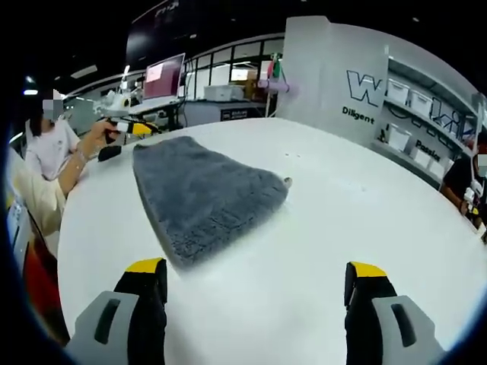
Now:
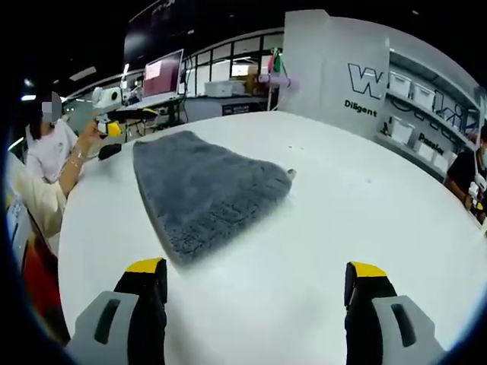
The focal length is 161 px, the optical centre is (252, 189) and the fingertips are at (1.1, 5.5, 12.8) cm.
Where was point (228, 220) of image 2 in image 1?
[227, 226]
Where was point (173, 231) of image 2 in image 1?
[174, 235]
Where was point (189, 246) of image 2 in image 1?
[190, 250]
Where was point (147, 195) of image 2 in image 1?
[148, 200]
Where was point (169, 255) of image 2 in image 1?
[169, 257]
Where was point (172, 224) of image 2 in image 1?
[173, 229]
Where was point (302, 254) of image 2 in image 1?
[297, 259]
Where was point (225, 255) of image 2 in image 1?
[224, 258]
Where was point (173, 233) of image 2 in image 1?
[174, 237]
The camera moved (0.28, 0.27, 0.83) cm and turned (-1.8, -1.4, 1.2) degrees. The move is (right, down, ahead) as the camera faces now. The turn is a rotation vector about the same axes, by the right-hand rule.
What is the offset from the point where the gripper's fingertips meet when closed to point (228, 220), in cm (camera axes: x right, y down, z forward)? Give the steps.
In image 1: (227, 226)
Lens distortion: small
Without the rotation = (227, 226) rotated by (1.8, 1.4, -1.2) degrees = (232, 221)
Parallax in x = 232 − 228 = 4 px, too small to triangulate
Depth ≈ 16.8 cm
Right of the camera = (x − centre x) × depth / focal length = (228 − 252) × 16.8 / 161 = -2.5 cm
Down from the camera = (y − centre y) × depth / focal length = (220 − 189) × 16.8 / 161 = 3.2 cm
Offset = (right, down, depth) − fingertips = (-2.5, 3.2, 16.8) − (1.1, 5.5, 12.8) = (-3.6, -2.3, 4.0) cm
Between the fingers? no
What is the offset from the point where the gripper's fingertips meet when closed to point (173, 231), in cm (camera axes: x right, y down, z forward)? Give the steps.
In image 1: (174, 235)
Lens distortion: too large to triangulate
Depth ≈ 14.5 cm
Right of the camera ≈ -8.0 cm
Down from the camera ≈ 4.2 cm
Offset = (right, down, depth) − fingertips = (-8.0, 4.2, 14.5) − (1.1, 5.5, 12.8) = (-9.1, -1.3, 1.7) cm
Between the fingers? no
